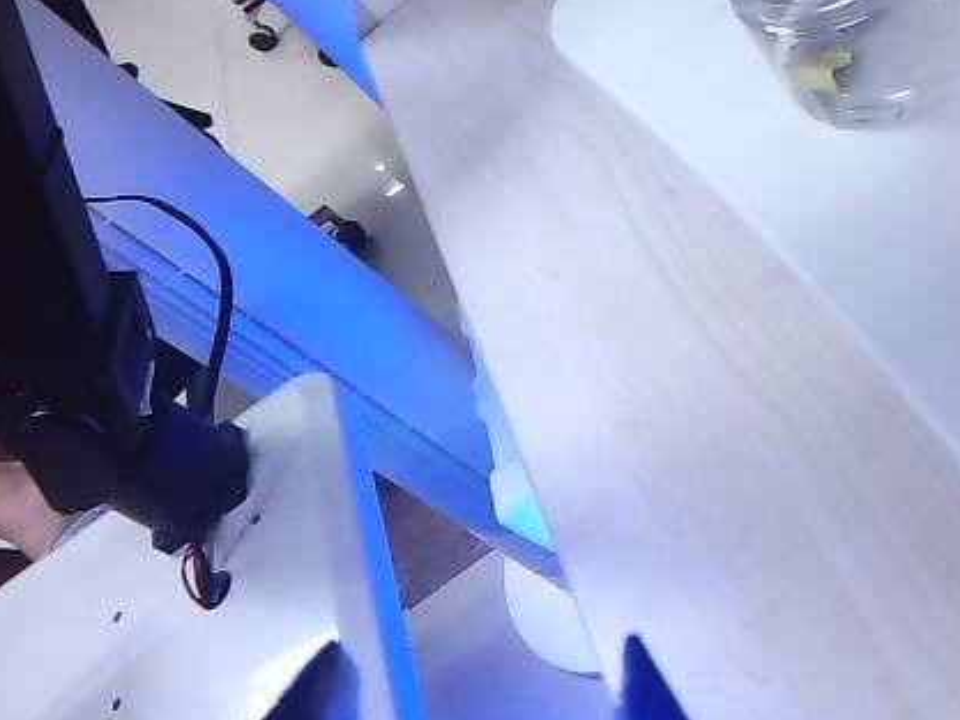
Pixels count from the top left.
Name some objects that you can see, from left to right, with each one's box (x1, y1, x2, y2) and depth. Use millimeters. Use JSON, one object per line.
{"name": "black plastic object", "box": [246, 21, 279, 53], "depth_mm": 2831}
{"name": "black plastic object", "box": [308, 205, 371, 258], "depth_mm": 2049}
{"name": "yellow binder clip", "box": [787, 48, 854, 94], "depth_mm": 415}

